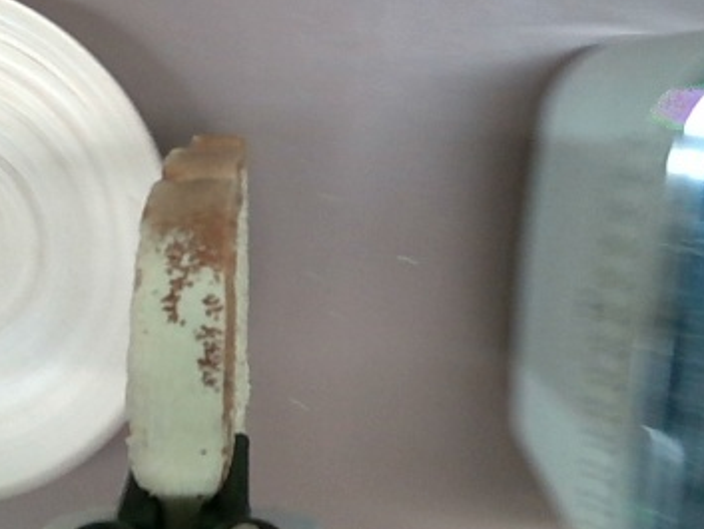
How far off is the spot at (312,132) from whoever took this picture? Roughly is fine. Estimated at 44 centimetres.
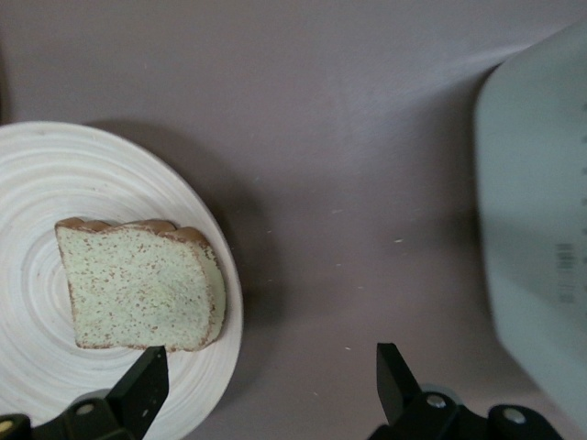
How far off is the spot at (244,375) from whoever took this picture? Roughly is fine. Estimated at 34 centimetres.
